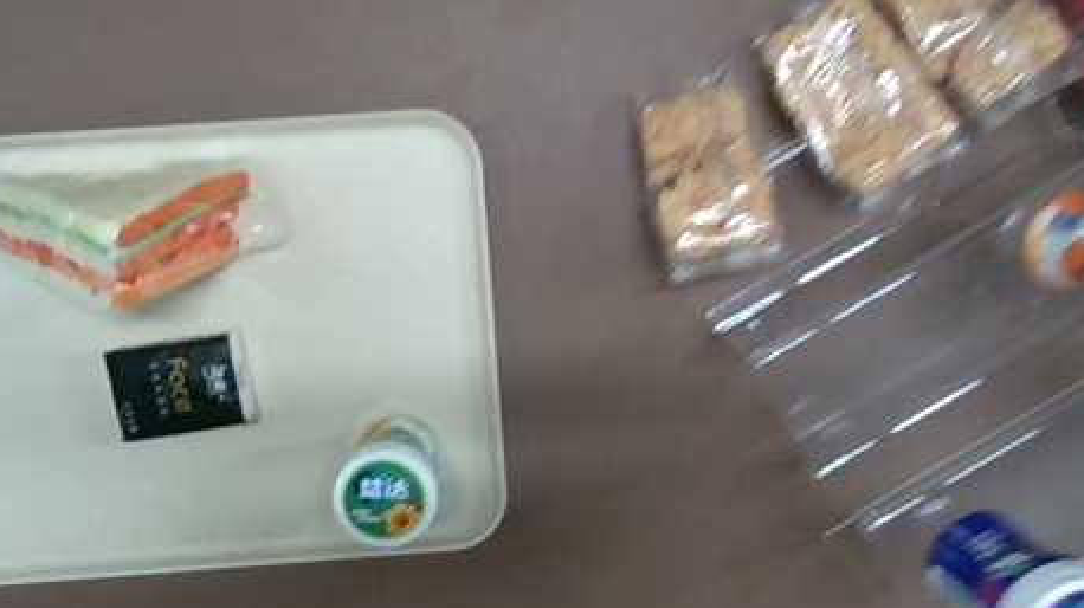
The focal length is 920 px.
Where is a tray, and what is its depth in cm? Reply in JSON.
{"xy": [3, 479], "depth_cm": 55.2}
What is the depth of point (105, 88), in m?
0.520
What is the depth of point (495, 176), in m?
0.543
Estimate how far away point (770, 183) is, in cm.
55.2
